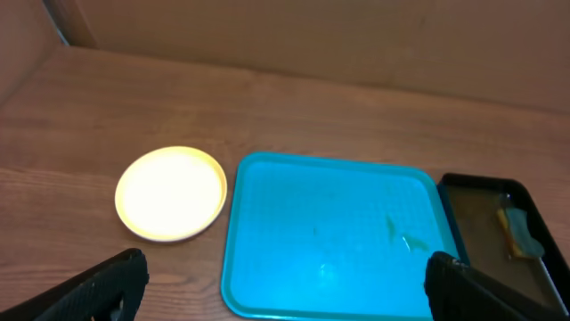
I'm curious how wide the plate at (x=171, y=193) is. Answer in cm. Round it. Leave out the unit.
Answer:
18
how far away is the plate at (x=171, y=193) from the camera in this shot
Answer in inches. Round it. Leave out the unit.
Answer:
21
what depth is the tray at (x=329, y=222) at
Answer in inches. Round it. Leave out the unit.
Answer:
21
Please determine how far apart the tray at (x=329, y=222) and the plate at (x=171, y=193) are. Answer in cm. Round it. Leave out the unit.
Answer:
29
